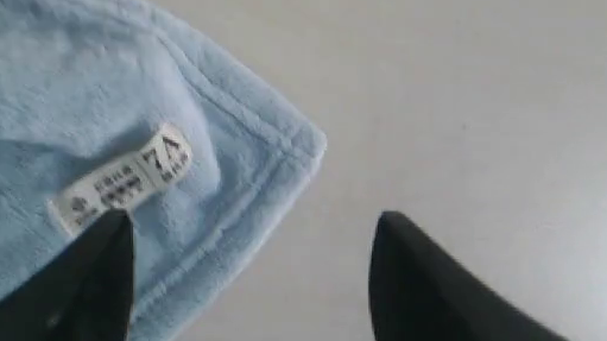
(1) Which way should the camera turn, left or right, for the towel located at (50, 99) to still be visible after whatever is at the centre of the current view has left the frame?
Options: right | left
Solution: left
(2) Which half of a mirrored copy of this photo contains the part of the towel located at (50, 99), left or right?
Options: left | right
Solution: right
